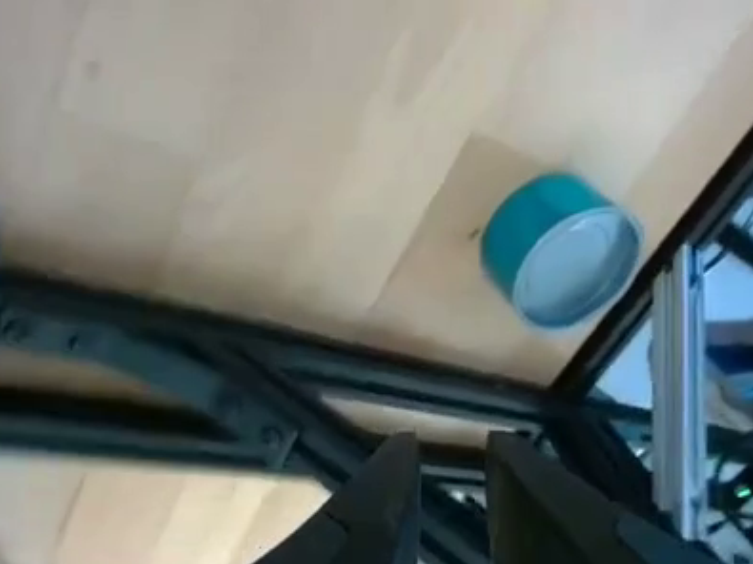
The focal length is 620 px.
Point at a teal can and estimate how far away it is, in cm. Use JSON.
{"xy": [563, 239], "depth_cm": 25.5}
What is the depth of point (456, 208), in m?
0.27
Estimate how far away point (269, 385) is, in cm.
23.7
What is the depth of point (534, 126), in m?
0.26
